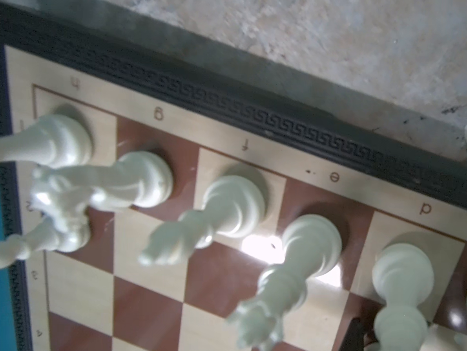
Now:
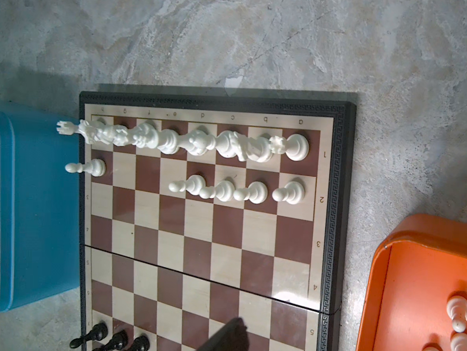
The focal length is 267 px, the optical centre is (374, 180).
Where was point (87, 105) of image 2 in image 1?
[14, 54]
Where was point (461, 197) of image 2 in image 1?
out of view
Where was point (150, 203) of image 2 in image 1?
[223, 338]
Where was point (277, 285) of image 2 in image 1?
out of view
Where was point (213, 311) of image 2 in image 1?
out of view
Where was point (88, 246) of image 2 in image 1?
out of view
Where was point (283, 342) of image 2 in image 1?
out of view
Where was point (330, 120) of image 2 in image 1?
out of view
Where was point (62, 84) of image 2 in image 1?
out of view
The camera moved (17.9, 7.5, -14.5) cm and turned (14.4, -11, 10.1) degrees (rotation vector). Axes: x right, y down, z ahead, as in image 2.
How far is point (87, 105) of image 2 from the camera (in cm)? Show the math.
Match in image 1: (14, 54)
Lens distortion: small, but non-square pixels can throw off triangulation
Estimated depth ≈ 26.1 cm
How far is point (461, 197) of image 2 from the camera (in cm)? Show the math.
Match in image 1: out of view, so can't triangulate
Estimated depth ≈ 18.0 cm
